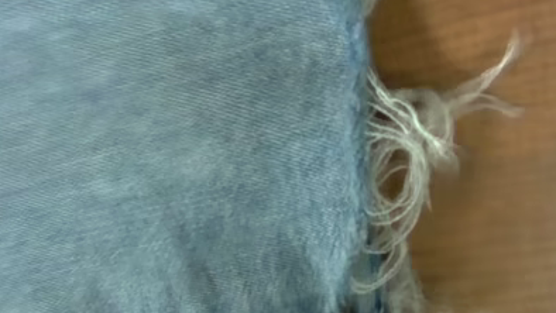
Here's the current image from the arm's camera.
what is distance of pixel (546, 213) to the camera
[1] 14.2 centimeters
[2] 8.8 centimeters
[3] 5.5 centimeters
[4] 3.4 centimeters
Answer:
2
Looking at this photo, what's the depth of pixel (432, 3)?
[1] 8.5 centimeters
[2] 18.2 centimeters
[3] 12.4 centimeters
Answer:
1
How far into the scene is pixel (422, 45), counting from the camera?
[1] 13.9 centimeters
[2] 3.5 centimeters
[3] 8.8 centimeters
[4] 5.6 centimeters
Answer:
3
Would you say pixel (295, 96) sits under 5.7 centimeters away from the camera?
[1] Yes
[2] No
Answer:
2
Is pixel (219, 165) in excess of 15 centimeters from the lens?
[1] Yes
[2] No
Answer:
2
